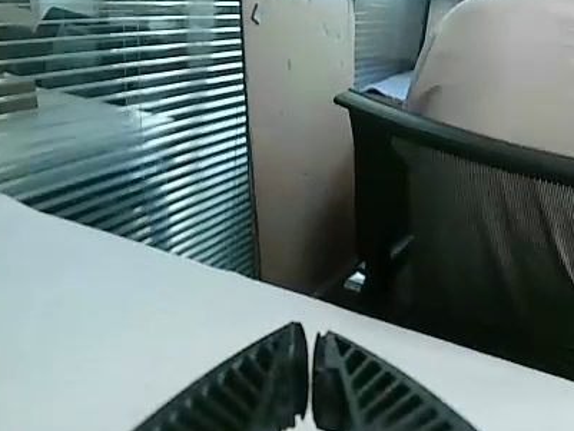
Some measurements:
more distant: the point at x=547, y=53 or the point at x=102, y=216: the point at x=102, y=216
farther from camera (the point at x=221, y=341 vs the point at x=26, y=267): the point at x=26, y=267
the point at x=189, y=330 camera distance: 0.666 m
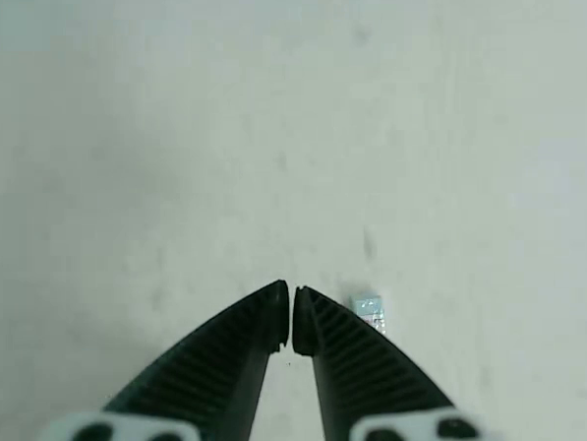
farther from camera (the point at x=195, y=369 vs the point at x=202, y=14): the point at x=202, y=14
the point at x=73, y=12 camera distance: 0.279 m
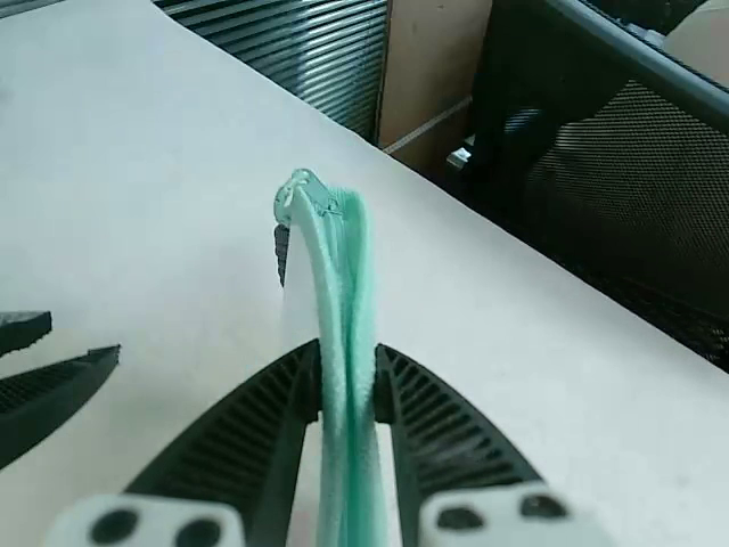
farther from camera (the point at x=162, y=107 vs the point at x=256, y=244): the point at x=162, y=107
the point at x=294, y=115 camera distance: 0.559 m
